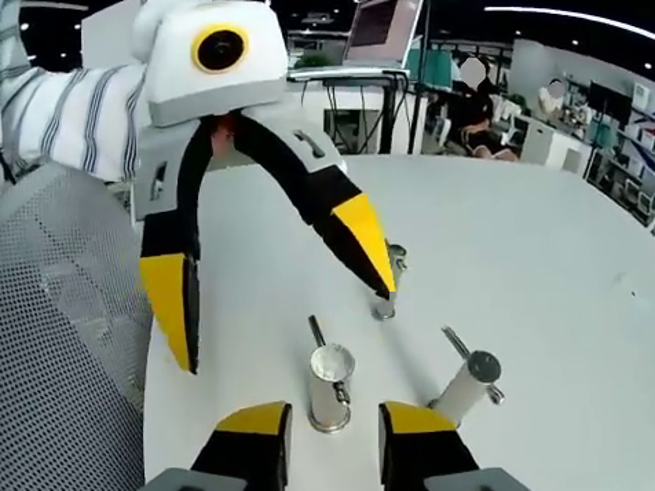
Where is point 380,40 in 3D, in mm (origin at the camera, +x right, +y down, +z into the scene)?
(133, -516, 591)

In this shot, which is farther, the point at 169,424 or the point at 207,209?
the point at 207,209

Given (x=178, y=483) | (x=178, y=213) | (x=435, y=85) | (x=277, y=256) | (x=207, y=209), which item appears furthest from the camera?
(x=435, y=85)

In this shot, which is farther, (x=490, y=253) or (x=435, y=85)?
(x=435, y=85)

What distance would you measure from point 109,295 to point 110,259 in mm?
36

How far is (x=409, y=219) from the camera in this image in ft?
1.16

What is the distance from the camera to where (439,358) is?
0.19 m

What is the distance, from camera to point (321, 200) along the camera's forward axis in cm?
13.3

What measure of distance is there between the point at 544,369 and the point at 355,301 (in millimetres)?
173

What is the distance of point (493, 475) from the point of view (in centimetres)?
4.6

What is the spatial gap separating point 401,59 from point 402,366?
604 millimetres

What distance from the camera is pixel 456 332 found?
20.9cm

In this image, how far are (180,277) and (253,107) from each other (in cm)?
10.3

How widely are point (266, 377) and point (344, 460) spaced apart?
75mm

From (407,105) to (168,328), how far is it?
2071 millimetres

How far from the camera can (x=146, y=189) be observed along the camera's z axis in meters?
0.12

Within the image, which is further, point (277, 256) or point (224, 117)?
point (277, 256)

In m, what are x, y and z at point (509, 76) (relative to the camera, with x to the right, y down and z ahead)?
(3.416, -3.307, 4.046)

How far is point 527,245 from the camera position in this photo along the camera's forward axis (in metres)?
0.32

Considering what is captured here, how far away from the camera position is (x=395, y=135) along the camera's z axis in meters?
1.90

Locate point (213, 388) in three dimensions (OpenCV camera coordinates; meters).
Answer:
(-0.075, 0.093, 0.165)

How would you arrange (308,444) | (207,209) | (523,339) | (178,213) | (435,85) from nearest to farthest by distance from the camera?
1. (178,213)
2. (308,444)
3. (523,339)
4. (207,209)
5. (435,85)

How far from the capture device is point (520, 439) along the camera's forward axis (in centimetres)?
12.9
